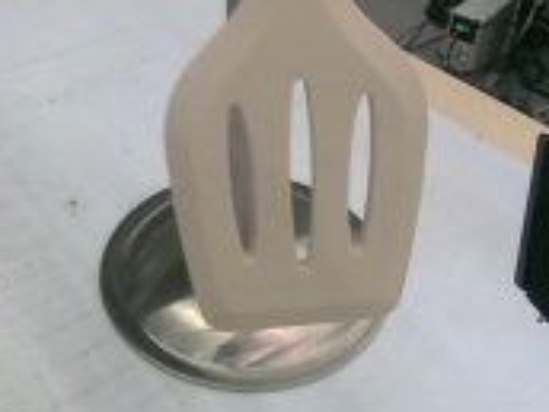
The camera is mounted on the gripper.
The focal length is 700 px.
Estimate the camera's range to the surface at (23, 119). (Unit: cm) 45.7 centimeters
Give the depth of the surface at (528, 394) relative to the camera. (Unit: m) 0.321 meters
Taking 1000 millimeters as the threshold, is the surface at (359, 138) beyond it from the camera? no
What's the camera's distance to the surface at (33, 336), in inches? 12.7 inches
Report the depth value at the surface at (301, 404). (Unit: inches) 12.2 inches
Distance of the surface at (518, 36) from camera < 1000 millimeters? no
